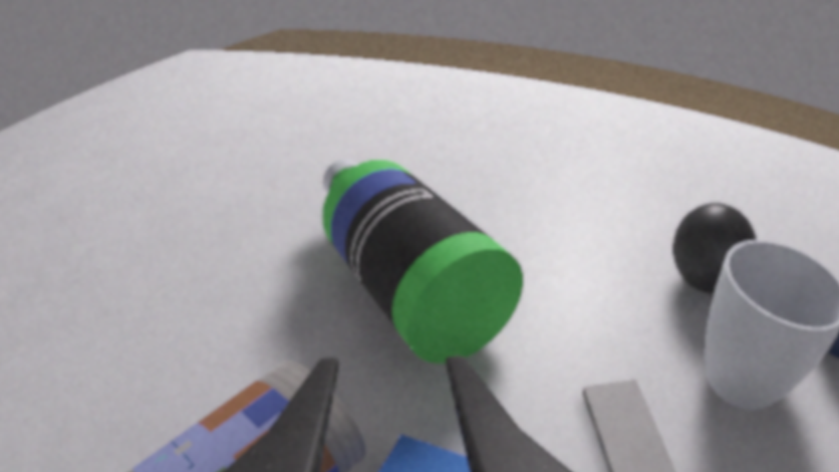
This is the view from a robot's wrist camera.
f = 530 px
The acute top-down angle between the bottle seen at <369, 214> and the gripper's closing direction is 64 deg.
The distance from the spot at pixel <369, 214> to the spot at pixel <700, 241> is 189 millimeters.
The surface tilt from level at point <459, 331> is 90 deg.
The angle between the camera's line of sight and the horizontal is 33 deg.
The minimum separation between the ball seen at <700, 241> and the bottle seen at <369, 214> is 107 millimeters.
